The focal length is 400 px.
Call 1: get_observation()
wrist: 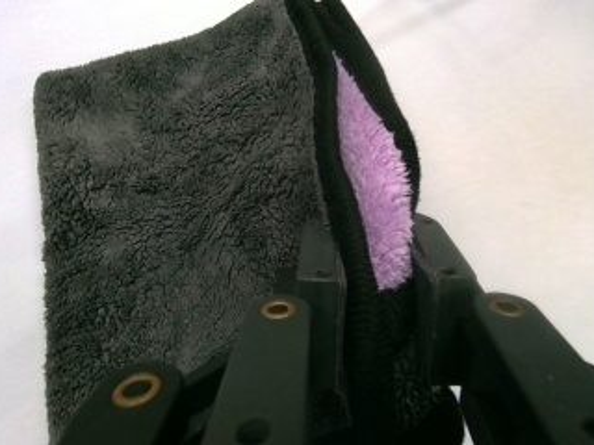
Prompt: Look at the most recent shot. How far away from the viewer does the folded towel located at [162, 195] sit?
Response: 185 mm

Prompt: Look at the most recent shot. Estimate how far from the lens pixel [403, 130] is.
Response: 105 mm

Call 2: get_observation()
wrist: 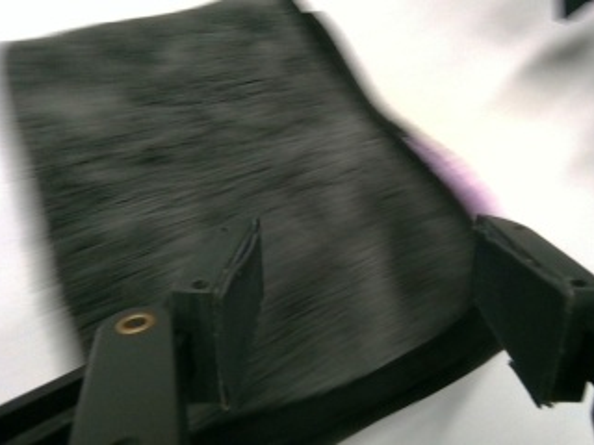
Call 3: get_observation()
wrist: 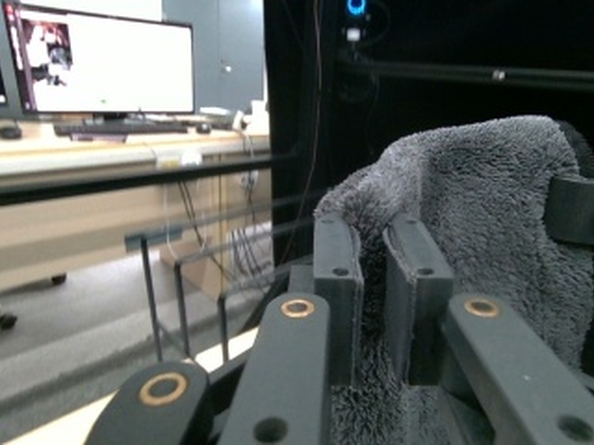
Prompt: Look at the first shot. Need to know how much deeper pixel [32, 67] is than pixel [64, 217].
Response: 51 mm

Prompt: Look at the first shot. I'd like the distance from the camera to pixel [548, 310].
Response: 174 mm

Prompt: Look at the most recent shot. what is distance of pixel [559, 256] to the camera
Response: 152 mm

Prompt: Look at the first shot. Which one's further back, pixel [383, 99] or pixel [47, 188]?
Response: pixel [47, 188]

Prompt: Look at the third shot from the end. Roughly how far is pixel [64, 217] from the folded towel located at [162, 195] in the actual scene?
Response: 43 mm

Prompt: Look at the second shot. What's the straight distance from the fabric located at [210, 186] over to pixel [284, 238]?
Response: 42 mm

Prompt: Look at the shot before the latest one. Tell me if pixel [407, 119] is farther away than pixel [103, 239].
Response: yes

